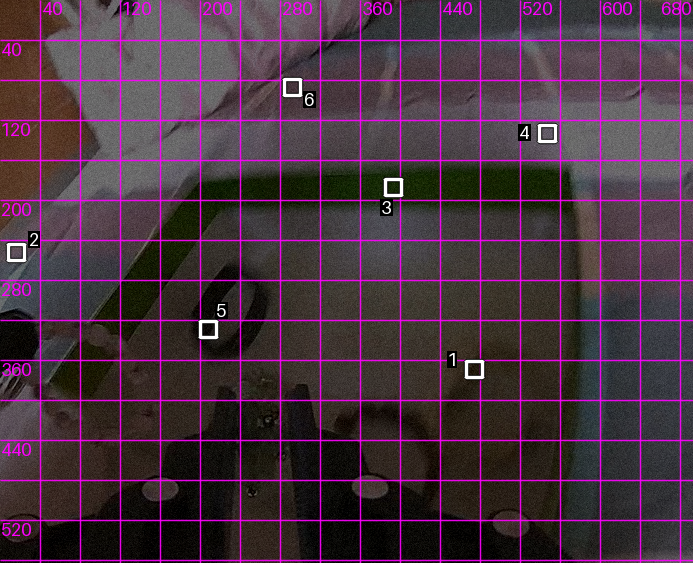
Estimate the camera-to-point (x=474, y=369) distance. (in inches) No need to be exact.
The range from the camera to point (x=474, y=369) is 9 inches.

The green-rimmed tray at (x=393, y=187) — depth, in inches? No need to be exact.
The green-rimmed tray at (x=393, y=187) is at a depth of 12 inches.

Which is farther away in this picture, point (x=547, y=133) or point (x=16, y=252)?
Out of point (x=547, y=133) and point (x=16, y=252), the one further from the camera is point (x=16, y=252).

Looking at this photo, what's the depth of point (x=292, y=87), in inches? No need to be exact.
Point (x=292, y=87) is at a depth of 25 inches.

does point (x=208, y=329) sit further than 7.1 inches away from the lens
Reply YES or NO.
YES

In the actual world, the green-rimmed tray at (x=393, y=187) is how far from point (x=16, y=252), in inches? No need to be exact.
Taking depth into account, the green-rimmed tray at (x=393, y=187) and point (x=16, y=252) are 22 inches apart.

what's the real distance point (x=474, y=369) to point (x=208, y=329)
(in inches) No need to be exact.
The actual distance between point (x=474, y=369) and point (x=208, y=329) is close to 7 inches.

